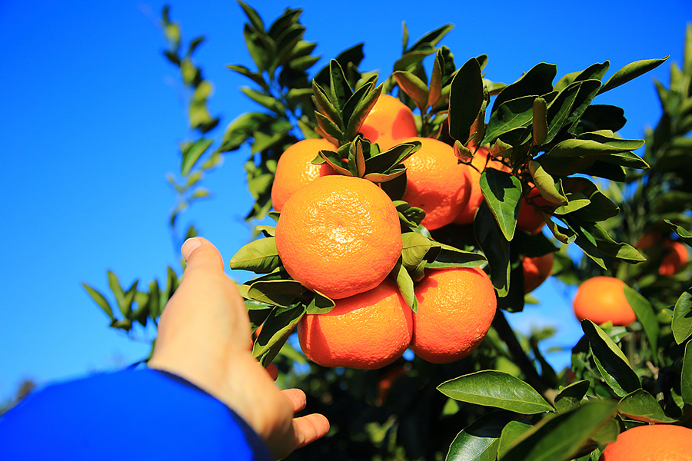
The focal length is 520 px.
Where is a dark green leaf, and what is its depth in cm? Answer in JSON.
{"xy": [496, 392], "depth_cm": 29.9}
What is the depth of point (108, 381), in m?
0.206
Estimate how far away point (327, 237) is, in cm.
29.4
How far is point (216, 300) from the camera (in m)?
0.257
